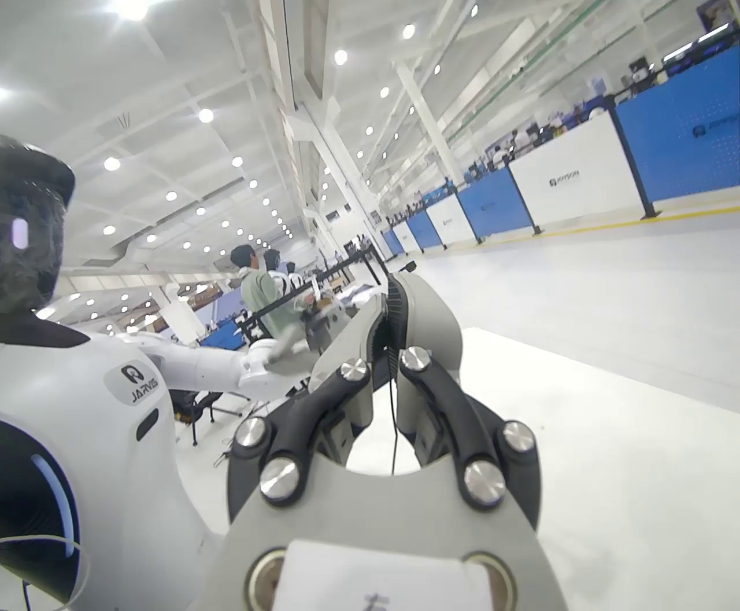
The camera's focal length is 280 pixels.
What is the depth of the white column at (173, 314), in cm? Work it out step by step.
Real size ~ 59.5 cm
Edge pixels: (164, 321), (188, 306)
Apparent size = sqrt((188 - 164)**2 + (321 - 306)**2) = 28 px
Depth = focal length * real size / apparent size = 280 * 59.5 / 28 = 595.0 cm
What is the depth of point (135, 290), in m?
5.63
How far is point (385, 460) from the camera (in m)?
0.66
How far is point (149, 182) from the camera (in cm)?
406.2
